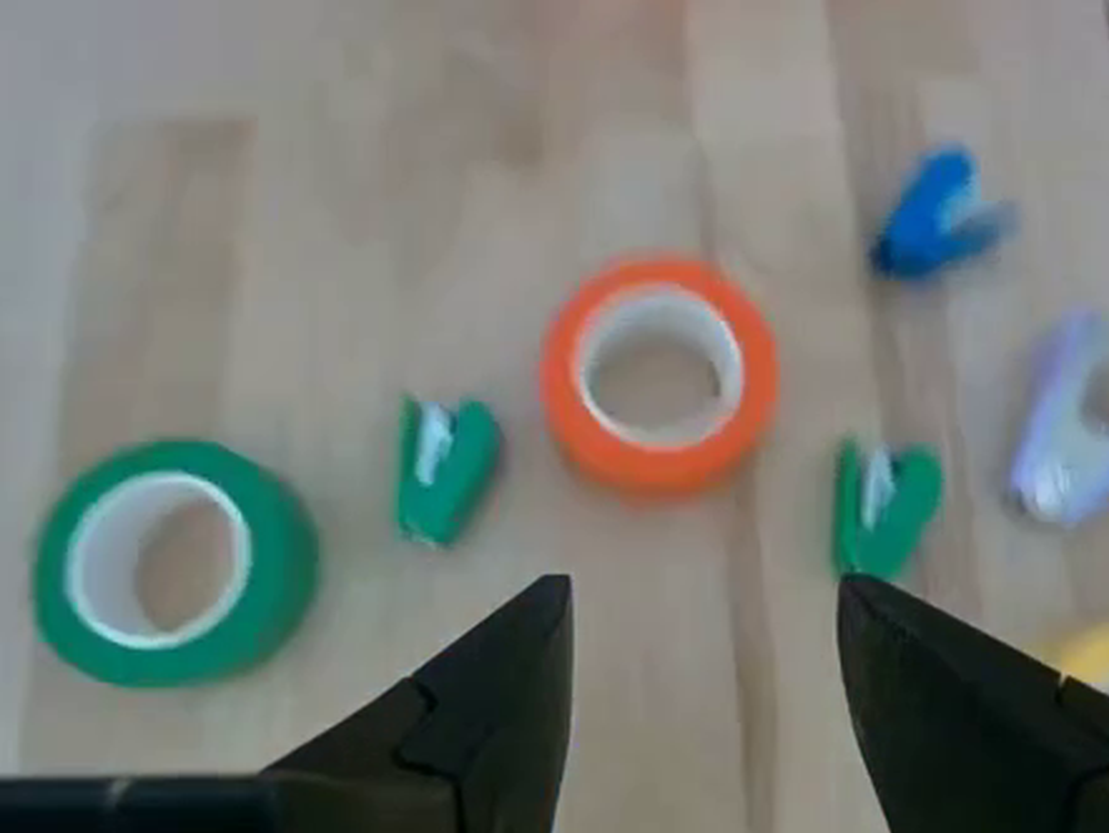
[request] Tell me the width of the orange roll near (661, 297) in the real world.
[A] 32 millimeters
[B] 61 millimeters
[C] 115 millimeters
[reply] B
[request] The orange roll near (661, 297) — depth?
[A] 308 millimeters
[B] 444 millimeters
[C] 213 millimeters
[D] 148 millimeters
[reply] C
